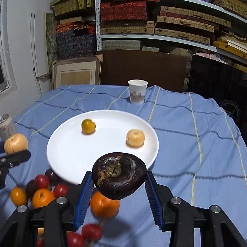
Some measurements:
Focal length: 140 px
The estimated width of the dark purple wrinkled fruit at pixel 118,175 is 5 cm.
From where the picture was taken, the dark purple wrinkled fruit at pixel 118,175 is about 11 cm away.
